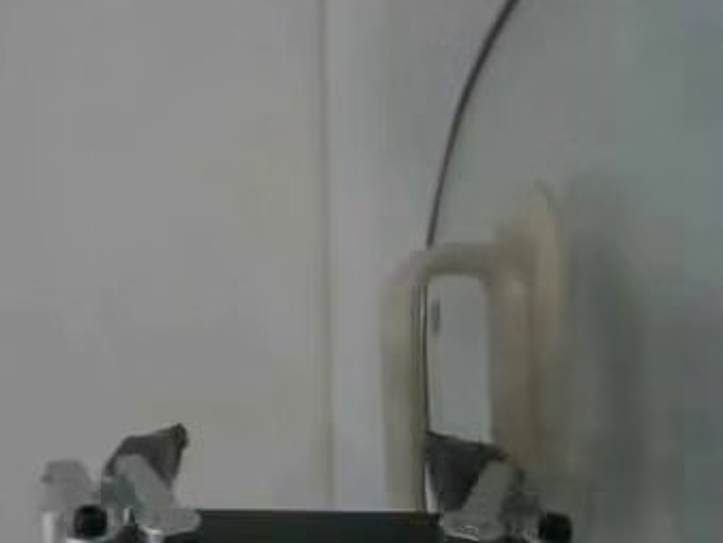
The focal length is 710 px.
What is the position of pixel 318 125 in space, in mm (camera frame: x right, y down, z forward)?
(-34, -110, 539)

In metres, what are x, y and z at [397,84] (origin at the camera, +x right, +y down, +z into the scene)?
(0.018, -0.099, 0.384)

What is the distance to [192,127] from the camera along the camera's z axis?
1.704 ft

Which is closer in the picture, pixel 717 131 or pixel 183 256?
pixel 717 131

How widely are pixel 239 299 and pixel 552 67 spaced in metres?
0.33

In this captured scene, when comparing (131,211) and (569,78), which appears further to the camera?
(131,211)

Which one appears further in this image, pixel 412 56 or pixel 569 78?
pixel 412 56

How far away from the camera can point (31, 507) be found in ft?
1.60

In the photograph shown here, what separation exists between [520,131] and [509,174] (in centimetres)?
1.6

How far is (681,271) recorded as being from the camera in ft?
0.64

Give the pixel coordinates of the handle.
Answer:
[488,348]

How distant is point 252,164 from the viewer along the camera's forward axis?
0.53 m

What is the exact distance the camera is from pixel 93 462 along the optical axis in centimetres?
49.7

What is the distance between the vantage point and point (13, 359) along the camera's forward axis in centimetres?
48.7

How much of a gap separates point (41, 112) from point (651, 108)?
0.43 m

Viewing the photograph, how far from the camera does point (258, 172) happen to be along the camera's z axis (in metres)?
0.53

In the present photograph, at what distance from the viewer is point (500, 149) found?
0.28 m

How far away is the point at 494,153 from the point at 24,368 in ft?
1.24
